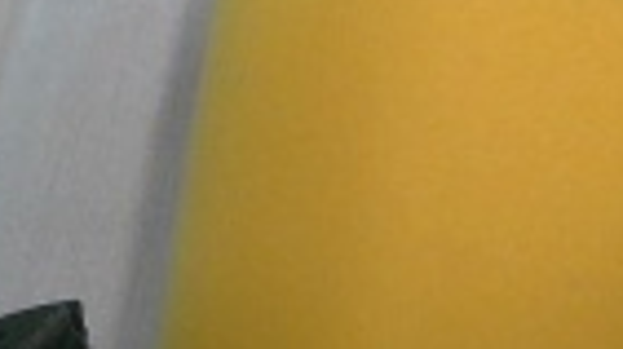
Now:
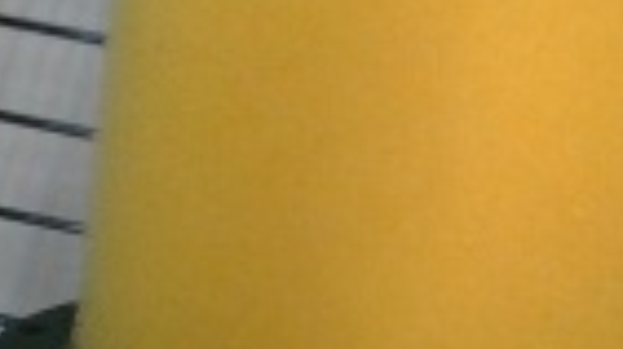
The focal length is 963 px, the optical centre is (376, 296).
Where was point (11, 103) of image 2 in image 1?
out of view
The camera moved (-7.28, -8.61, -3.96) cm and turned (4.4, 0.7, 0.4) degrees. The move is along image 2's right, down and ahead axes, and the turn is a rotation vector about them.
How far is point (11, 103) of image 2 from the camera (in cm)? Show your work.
Match in image 1: out of view, so can't triangulate
Estimated depth ~ 20.4 cm
